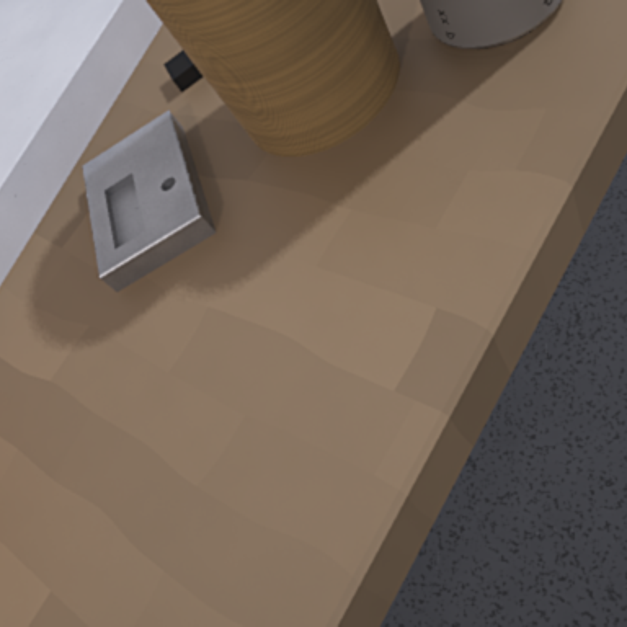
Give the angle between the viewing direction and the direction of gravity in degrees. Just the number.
40
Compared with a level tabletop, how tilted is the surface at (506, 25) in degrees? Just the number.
90
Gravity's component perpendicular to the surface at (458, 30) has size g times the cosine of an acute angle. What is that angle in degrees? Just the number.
90
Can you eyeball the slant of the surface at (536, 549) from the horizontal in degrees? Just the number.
0
